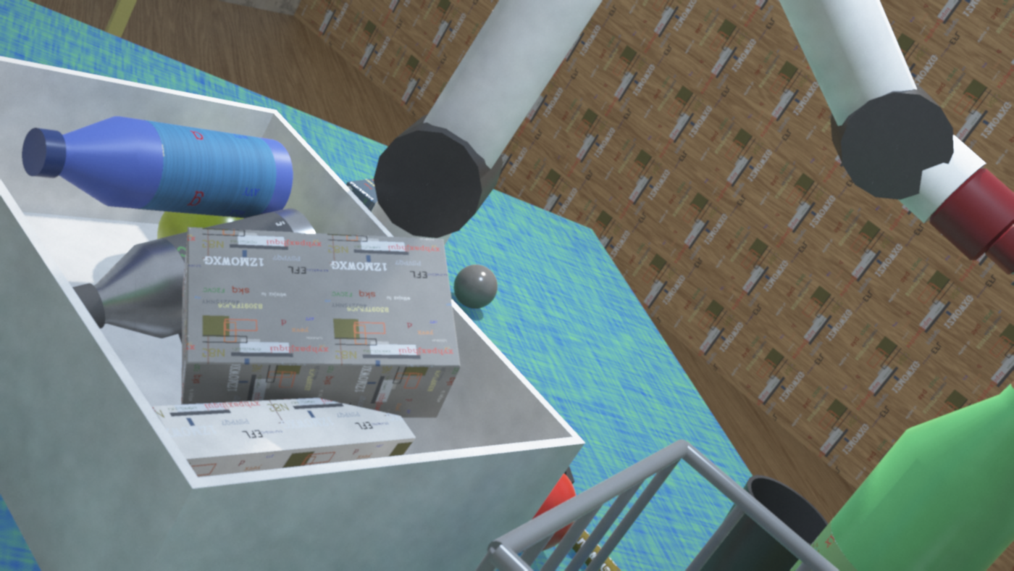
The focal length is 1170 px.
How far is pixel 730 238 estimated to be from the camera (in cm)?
404.9

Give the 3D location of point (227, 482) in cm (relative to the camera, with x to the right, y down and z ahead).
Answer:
(-12.8, 9.0, 53.2)

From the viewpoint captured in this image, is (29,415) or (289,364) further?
(289,364)

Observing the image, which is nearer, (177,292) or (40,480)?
(40,480)

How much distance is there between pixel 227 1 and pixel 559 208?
5.281 feet

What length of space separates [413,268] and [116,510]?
0.23m

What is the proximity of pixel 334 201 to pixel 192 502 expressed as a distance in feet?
1.34

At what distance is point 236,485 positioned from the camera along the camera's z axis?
1.760ft

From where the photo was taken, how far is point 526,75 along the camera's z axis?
867 millimetres

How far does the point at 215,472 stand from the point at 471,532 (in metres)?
0.19

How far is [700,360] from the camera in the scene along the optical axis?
4114 mm

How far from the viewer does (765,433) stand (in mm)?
3855

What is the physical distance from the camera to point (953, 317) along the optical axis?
3672 mm

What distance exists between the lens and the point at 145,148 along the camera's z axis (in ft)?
2.44

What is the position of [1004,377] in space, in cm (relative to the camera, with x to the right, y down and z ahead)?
(153.6, 28.5, 360.3)

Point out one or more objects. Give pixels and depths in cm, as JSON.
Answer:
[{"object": "ball", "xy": [475, 286], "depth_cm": 110.7}, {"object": "box", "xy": [317, 320], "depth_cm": 66.7}]

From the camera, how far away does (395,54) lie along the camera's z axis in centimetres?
476.7

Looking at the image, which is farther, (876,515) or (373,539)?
(876,515)
